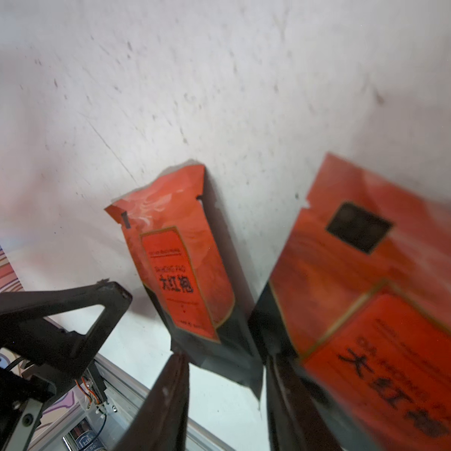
For a student exercise: find the displacement, in the gripper frame, from the fingertips to the orange bag at (445, 343). Answer in centimetres.
Right by 4.7cm / up by 4.1cm / back by 2.3cm
